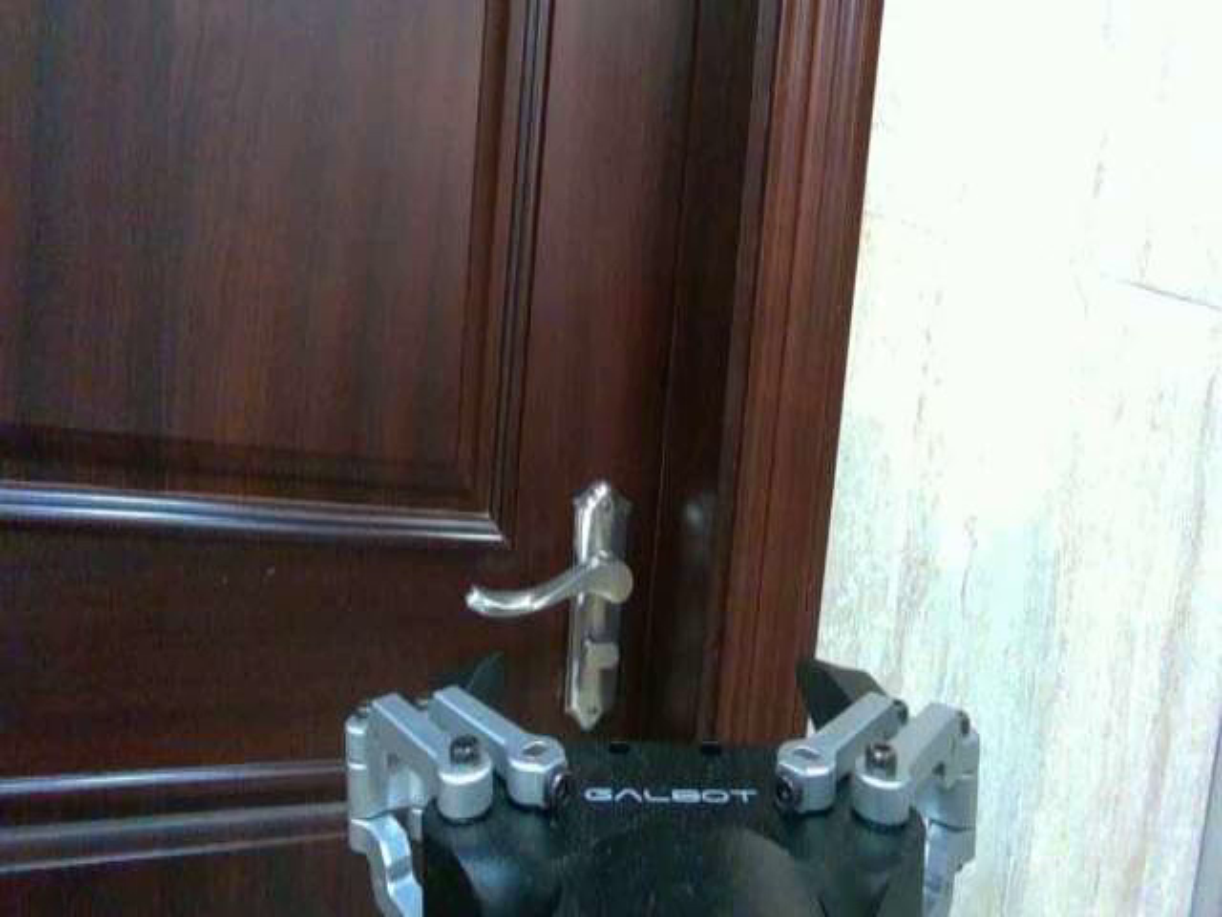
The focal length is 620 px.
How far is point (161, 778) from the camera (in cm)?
40.2
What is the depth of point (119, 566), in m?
0.384
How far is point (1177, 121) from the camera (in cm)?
51.6
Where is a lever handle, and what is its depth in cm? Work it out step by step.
Pixel: (604, 577)
Edge pixels: (465, 598), (630, 574)
Size in the image = √((630 - 465)² + (598 - 574)²) = 167 px
Actual size ≈ 11.7 cm
Distance from the camera = focal length × actual size / size in the image = 620 × 11.7 / 167 = 43.4 cm
